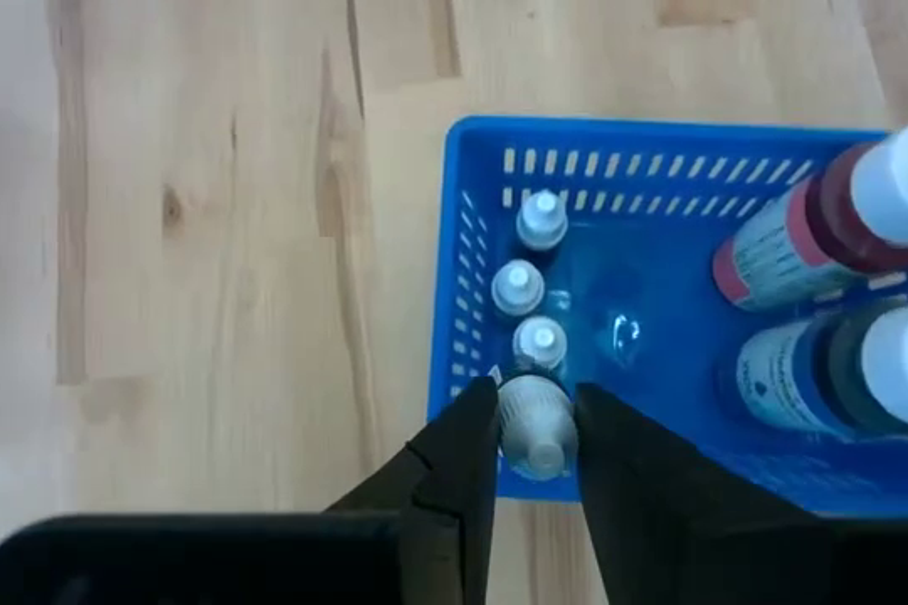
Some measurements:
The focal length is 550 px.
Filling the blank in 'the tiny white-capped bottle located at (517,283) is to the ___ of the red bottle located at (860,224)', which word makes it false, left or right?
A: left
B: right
B
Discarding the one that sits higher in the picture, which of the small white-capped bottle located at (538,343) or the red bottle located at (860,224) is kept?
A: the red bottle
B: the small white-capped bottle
B
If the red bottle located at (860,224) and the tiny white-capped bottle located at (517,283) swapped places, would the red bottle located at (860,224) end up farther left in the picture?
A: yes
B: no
A
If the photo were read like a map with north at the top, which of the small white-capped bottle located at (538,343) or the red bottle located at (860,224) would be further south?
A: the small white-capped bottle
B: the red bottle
A
